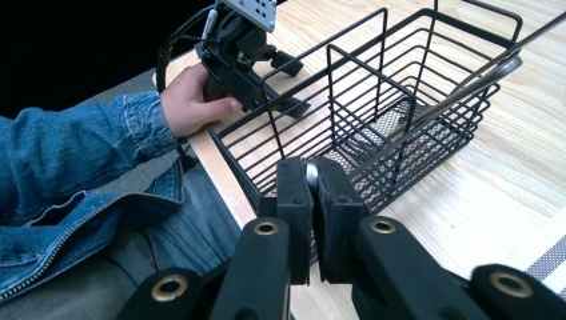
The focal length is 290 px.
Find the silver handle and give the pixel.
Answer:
(310, 172)

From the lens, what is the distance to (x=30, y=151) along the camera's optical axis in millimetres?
310

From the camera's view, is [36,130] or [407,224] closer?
[407,224]

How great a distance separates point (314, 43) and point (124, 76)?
1363 mm

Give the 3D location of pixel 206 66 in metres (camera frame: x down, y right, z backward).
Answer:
(-0.099, -0.080, -0.306)

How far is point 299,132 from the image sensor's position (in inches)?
13.64

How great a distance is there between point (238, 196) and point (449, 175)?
0.214 m

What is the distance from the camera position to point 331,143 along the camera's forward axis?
32.2 centimetres

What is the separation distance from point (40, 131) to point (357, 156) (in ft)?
1.133

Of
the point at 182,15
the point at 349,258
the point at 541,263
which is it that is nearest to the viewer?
the point at 349,258

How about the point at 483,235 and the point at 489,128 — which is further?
the point at 489,128

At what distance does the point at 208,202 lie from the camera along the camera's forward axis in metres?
0.383

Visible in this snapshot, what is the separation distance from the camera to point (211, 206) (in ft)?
1.246

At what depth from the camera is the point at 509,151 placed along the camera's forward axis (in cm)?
28.5

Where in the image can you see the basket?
[374,80]

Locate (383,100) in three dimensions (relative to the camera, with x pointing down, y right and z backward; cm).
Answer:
(-7.0, 11.9, -34.1)

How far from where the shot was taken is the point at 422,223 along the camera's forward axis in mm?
262

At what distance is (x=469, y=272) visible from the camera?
233mm

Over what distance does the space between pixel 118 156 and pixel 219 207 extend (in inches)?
5.38
